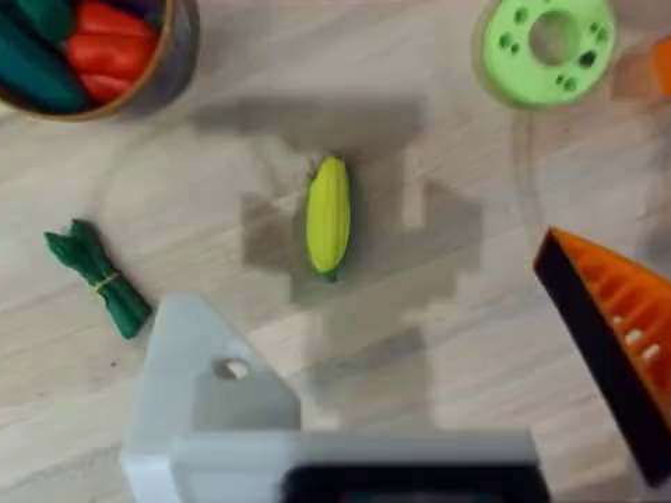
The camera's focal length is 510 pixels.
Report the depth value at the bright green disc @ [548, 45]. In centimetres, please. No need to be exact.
approximately 42 centimetres
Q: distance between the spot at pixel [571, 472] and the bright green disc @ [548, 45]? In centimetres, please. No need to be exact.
approximately 34 centimetres
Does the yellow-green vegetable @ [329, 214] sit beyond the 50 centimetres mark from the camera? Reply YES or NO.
NO
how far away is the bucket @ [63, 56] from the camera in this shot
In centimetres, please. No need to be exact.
approximately 33 centimetres
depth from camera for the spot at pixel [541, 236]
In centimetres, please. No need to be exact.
approximately 42 centimetres
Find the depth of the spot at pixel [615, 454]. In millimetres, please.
approximately 430 millimetres
